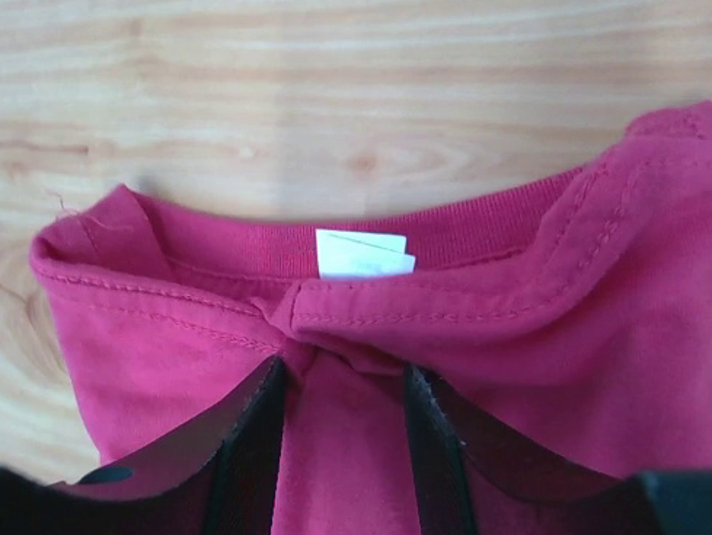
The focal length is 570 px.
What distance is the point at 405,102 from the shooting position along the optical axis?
0.147 m

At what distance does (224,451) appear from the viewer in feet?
0.273

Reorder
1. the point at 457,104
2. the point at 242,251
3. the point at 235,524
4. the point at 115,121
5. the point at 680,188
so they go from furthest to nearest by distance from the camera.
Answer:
the point at 115,121, the point at 242,251, the point at 457,104, the point at 680,188, the point at 235,524

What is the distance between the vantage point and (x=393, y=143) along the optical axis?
0.149 meters

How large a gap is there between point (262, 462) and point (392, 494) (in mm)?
49

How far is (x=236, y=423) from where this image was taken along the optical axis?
9.5cm

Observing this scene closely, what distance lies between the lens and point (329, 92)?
155 mm

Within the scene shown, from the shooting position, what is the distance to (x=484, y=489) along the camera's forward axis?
0.215ft

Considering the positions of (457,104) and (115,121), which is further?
(115,121)

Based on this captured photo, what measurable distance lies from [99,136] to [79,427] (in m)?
0.106

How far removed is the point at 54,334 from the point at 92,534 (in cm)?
18.5

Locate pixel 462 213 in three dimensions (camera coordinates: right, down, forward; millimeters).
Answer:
(26, -13, 137)

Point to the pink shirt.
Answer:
[588, 327]

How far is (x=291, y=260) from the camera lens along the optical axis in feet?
0.511

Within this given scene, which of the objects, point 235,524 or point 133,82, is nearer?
point 235,524

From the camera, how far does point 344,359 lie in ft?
0.468

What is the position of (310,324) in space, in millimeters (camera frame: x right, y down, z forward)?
(-11, 14, 136)

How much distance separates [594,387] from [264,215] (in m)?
0.099
